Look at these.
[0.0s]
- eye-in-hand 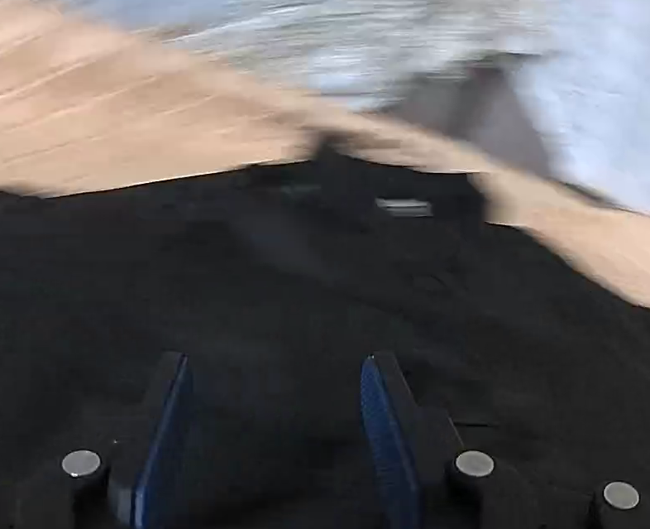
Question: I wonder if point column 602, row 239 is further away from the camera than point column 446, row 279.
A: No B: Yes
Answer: B

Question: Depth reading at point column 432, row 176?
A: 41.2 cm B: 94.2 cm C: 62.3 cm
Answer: A

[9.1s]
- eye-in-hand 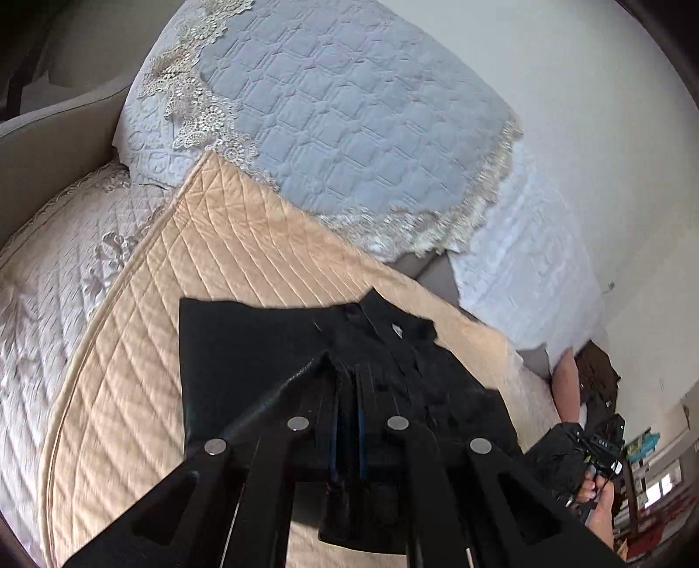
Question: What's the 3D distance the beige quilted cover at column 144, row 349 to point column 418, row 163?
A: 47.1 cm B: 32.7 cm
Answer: A

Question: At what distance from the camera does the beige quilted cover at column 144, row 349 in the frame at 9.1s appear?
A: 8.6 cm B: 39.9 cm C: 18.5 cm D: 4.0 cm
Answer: C

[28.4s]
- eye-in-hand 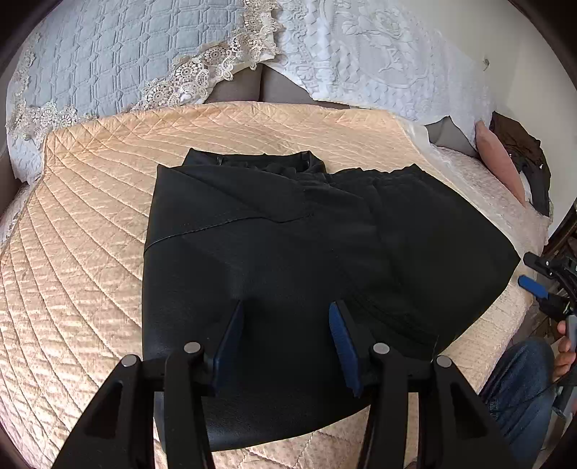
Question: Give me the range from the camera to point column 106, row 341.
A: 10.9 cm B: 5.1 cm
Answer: A

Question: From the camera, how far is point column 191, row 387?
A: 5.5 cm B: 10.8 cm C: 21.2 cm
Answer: A

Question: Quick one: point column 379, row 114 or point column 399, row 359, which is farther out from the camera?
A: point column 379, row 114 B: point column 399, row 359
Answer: A

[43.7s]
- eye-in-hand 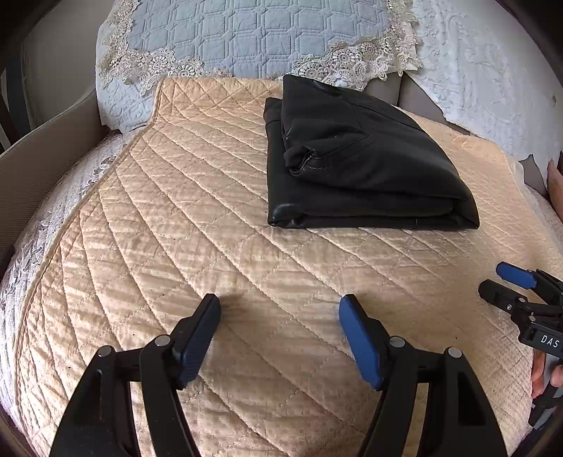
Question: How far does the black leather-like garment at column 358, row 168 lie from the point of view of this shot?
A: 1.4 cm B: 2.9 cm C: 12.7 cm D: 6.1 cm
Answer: C

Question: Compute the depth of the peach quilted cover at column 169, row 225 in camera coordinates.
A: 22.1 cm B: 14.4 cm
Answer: B

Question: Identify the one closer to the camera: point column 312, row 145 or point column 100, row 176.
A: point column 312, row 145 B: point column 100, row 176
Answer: A

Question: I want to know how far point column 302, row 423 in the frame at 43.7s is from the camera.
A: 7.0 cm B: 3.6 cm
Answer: A

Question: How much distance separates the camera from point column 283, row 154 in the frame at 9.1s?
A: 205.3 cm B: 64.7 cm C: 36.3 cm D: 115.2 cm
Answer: C

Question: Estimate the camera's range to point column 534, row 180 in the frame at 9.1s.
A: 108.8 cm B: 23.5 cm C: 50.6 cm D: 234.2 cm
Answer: C

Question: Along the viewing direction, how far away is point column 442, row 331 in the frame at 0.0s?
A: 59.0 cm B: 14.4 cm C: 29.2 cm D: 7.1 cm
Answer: C

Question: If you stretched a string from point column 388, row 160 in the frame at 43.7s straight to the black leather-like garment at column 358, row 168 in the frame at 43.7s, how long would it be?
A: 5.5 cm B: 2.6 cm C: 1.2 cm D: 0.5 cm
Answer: B

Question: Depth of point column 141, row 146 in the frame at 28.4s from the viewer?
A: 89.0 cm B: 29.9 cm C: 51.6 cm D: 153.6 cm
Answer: B

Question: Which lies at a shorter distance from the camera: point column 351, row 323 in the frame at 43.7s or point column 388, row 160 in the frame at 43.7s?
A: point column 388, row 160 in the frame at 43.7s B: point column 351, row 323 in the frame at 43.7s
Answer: B

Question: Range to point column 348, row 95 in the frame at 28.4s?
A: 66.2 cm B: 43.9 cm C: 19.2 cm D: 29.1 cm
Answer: B

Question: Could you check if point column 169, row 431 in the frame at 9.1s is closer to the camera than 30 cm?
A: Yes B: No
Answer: A

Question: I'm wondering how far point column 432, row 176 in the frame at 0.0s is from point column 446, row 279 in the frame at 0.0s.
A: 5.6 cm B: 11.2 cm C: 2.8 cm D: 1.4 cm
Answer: B

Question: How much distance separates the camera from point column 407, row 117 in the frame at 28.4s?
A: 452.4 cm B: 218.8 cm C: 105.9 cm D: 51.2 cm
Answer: D

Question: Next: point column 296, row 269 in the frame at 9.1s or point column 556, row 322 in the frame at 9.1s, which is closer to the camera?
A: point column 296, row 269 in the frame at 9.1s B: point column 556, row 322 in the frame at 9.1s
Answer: A

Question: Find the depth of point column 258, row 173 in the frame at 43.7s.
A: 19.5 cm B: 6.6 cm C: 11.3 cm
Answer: A

